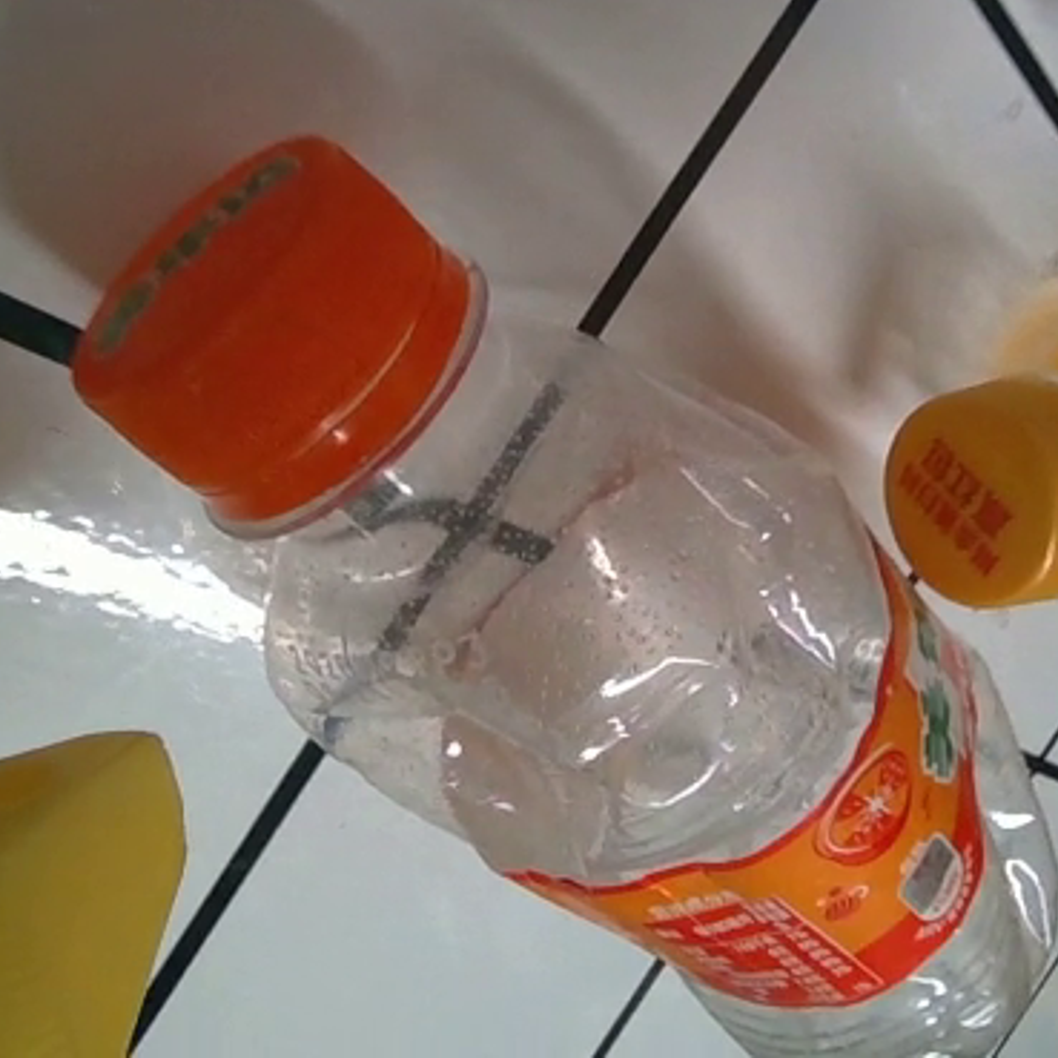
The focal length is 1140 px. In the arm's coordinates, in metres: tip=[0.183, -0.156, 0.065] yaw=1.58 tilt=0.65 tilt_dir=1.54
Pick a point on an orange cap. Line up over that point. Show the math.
Orange cap: at (282, 334)
Spot straight below the gripper: (565, 699)
Gap right in the picture ≈ -0.017 m
Gap up in the picture ≈ 0.037 m
Picture right, in the arm's axes = (cos(yaw), sin(yaw)) = (cos(1.58), sin(1.58)) = (-0.009, 1.000)
Picture up, in the arm's axes = (-sin(yaw), cos(yaw)) = (-1.000, -0.009)
Move = gap right × picture right + gap up × picture up = -0.017 × (-0.009, 1.000) + 0.037 × (-1.000, -0.009) = (-0.037, -0.017) m
Target = tip + move = (0.183, -0.156) + (-0.037, -0.017) = (0.146, -0.173) m
Length of the move = √((-0.037)² + (-0.017)²) = 0.041 m
Lined up before moving (within 0.02 m)? 0.041 ≥ 0.02, so no
